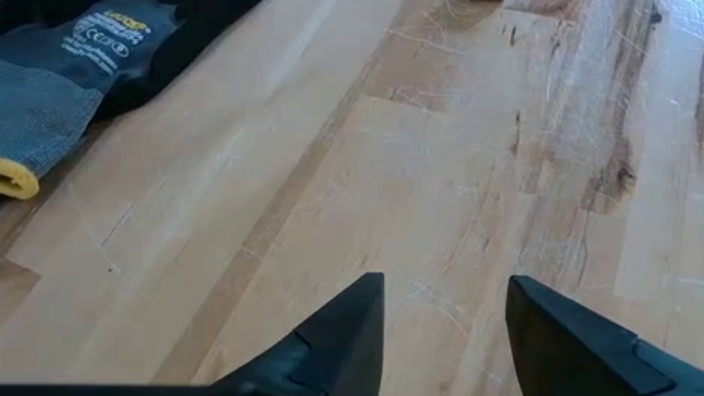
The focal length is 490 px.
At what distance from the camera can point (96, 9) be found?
28.1 centimetres

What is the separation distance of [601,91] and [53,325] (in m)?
0.261

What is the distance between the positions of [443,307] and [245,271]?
8.1 cm

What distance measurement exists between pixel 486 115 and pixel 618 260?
0.289 ft

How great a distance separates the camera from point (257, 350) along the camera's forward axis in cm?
18.2

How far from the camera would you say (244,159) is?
234mm

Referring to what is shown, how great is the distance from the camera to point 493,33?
255mm

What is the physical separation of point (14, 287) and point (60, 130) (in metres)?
0.074

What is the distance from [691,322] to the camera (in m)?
0.160

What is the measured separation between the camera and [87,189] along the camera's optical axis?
9.40 inches

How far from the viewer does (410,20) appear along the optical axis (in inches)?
10.68

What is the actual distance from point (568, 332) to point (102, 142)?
24.7 centimetres

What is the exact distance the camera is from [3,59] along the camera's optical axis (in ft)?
0.868

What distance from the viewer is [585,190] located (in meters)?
0.195

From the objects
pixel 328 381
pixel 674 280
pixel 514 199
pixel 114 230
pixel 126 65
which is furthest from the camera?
pixel 126 65

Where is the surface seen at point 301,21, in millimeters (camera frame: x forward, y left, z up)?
(285, 29, 101)

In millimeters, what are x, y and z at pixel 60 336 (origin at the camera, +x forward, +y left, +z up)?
(198, 115, -55)

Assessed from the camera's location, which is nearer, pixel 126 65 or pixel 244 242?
pixel 244 242

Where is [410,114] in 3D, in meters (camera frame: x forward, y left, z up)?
(0.233, -0.028, 0.040)

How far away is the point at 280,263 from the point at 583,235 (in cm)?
12.3

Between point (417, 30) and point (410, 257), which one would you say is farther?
point (417, 30)

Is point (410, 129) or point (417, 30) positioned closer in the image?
point (410, 129)

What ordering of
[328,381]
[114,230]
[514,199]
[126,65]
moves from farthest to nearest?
[126,65] > [114,230] > [514,199] > [328,381]
